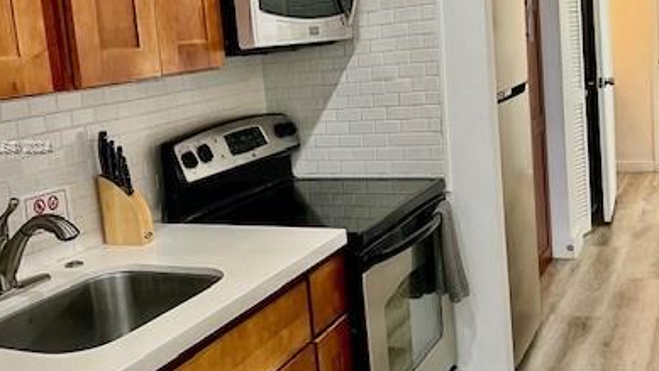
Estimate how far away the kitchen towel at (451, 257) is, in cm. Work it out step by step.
Endpoints: (439, 202), (459, 302)
Actual size ≈ 33.1 cm
Apparent size = √((459 - 439)² + (302 - 202)²) = 102 px
Focal length ≈ 820 px
Depth = focal length × actual size / apparent size = 820 × 33.1 / 102 = 266.1 cm
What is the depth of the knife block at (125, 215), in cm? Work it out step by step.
Endpoints: (111, 181), (111, 246)
Actual size ≈ 17.5 cm
Apparent size = 246 - 181 = 65 px
Depth = focal length × actual size / apparent size = 820 × 17.5 / 65 = 220.8 cm
